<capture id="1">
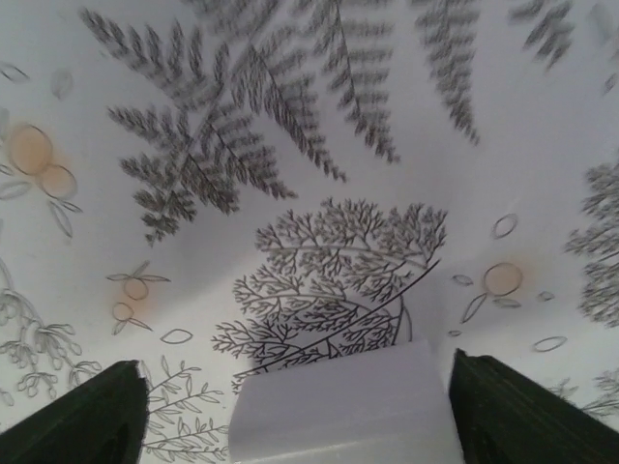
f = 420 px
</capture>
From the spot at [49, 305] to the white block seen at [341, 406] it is 9 cm.
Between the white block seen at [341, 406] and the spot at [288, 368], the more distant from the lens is the spot at [288, 368].
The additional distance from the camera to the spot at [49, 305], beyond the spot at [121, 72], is 2 cm.
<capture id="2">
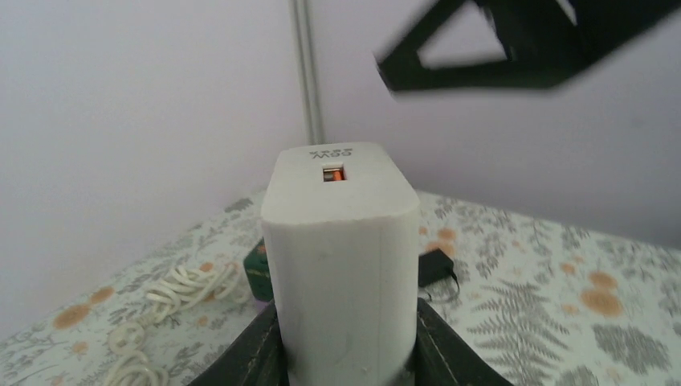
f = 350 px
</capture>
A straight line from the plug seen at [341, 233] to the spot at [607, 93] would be 58 cm long.
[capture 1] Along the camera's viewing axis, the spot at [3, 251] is 11 cm out.
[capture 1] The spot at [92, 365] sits 12 cm from the camera.
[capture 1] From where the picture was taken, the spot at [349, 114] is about 9 cm away.
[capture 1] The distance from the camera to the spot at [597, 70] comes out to 9 cm.
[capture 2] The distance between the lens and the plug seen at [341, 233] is 6 cm.
